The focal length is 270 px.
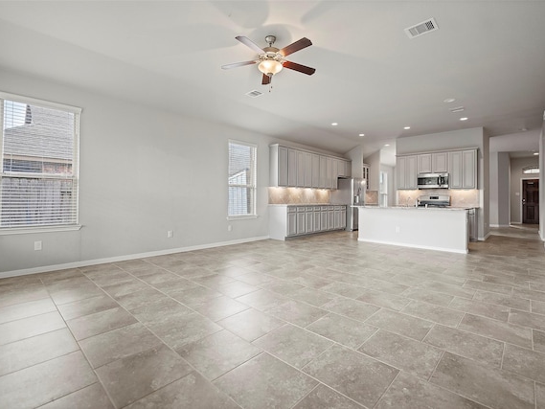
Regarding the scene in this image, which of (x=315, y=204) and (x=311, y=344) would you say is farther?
(x=315, y=204)

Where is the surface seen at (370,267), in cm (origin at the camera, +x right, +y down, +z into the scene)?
(157, 102, 447)

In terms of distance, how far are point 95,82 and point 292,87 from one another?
321 centimetres

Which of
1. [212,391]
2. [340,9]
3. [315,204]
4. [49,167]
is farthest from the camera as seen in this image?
[315,204]

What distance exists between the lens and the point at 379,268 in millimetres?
4403

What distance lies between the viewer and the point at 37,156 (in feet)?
13.2

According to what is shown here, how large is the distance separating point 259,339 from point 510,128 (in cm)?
908

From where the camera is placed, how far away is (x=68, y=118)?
4344 mm

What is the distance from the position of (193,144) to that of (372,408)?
563 cm

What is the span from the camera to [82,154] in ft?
14.6

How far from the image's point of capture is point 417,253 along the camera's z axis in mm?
5661

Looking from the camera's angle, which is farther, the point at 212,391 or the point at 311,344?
the point at 311,344

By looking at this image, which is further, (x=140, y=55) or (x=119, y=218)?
(x=119, y=218)

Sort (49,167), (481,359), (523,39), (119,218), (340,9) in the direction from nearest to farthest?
1. (481,359)
2. (340,9)
3. (523,39)
4. (49,167)
5. (119,218)

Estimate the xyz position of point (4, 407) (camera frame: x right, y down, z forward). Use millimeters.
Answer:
(-1445, 1093, 1430)

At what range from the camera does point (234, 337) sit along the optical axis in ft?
7.23

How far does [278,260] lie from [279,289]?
65.7 inches

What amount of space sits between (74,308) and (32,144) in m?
2.81

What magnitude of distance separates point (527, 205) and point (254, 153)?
42.4 ft

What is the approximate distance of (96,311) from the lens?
267 cm

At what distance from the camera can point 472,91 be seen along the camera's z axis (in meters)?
5.01

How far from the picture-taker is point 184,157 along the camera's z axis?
5846 millimetres

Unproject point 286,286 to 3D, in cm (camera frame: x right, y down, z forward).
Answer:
(18, 105, 350)
